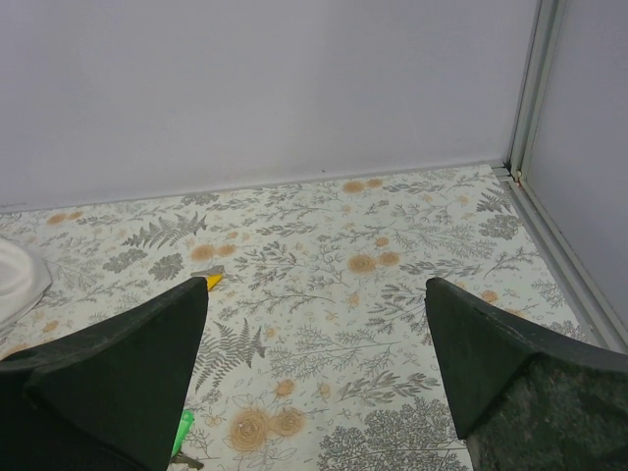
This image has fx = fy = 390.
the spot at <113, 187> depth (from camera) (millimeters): 800
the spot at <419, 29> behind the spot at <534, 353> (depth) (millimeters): 510
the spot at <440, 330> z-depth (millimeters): 133
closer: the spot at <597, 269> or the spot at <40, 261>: spot at <597, 269>
